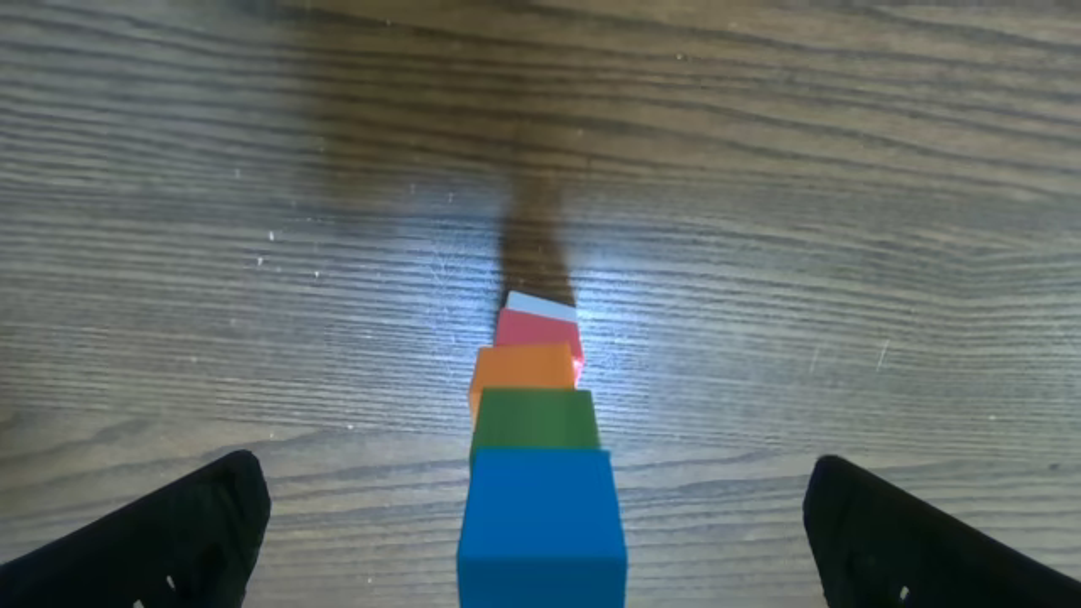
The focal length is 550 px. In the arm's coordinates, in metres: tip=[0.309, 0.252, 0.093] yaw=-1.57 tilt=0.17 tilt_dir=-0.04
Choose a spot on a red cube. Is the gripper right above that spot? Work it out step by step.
Red cube: pixel (541, 330)
Going straight down, the gripper lands at: (540, 409)
Error right in the image ≈ 0.000 m
Error up in the image ≈ -0.001 m
Image right, in the arm's axes = (cos(yaw), sin(yaw)) = (cos(-1.57), sin(-1.57)) = (0.001, -1.000)
Image up, in the arm's axes = (-sin(yaw), cos(yaw)) = (1.000, 0.001)
Move = error right * image right + error up * image up = 0.000 * (0.001, -1.000) + (-0.001) * (1.000, 0.001) = (-0.001, 0.000) m
New position = tip + move = (0.309, 0.252) + (-0.001, 0.000) = (0.308, 0.252) m
Distance to move = sqrt((-0.001)^2 + 0.000^2) = 0.001 m
Lined up (within 0.02 m)? 0.001 < 0.02, so yes
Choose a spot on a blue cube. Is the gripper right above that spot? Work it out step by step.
Blue cube: pixel (541, 517)
Going straight down, the gripper lands at: (540, 409)
Error right in the image ≈ 0.001 m
Error up in the image ≈ -0.009 m
Image right, in the arm's axes = (cos(yaw), sin(yaw)) = (cos(-1.57), sin(-1.57)) = (0.001, -1.000)
Image up, in the arm's axes = (-sin(yaw), cos(yaw)) = (1.000, 0.001)
Move = error right * image right + error up * image up = 0.001 * (0.001, -1.000) + (-0.009) * (1.000, 0.001) = (-0.009, -0.001) m
New position = tip + move = (0.309, 0.252) + (-0.009, -0.001) = (0.300, 0.251) m
Distance to move = sqrt((-0.009)^2 + (-0.001)^2) = 0.009 m
Lined up (within 0.02 m)? 0.009 < 0.02, so yes
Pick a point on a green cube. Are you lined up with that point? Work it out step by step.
Green cube: pixel (536, 419)
Going straight down, the gripper lands at: (540, 409)
Error right in the image ≈ -0.001 m
Error up in the image ≈ -0.002 m
Image right, in the arm's axes = (cos(yaw), sin(yaw)) = (cos(-1.57), sin(-1.57)) = (0.001, -1.000)
Image up, in the arm's axes = (-sin(yaw), cos(yaw)) = (1.000, 0.001)
Move = error right * image right + error up * image up = -0.001 * (0.001, -1.000) + (-0.002) * (1.000, 0.001) = (-0.002, 0.001) m
New position = tip + move = (0.309, 0.252) + (-0.002, 0.001) = (0.307, 0.253) m
Distance to move = sqrt((-0.002)^2 + 0.001^2) = 0.002 m
Lined up (within 0.02 m)? 0.002 < 0.02, so yes
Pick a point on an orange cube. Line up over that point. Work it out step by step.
Orange cube: pixel (527, 367)
Going straight down, the gripper lands at: (540, 409)
Error right in the image ≈ -0.003 m
Error up in the image ≈ 0.000 m
Image right, in the arm's axes = (cos(yaw), sin(yaw)) = (cos(-1.57), sin(-1.57)) = (0.001, -1.000)
Image up, in the arm's axes = (-sin(yaw), cos(yaw)) = (1.000, 0.001)
Move = error right * image right + error up * image up = -0.003 * (0.001, -1.000) + 0.000 * (1.000, 0.001) = (0.000, 0.003) m
New position = tip + move = (0.309, 0.252) + (0.000, 0.003) = (0.309, 0.255) m
Distance to move = sqrt(0.000^2 + 0.003^2) = 0.003 m
Lined up before the move (within 0.02 m)? 0.003 < 0.02, so yes
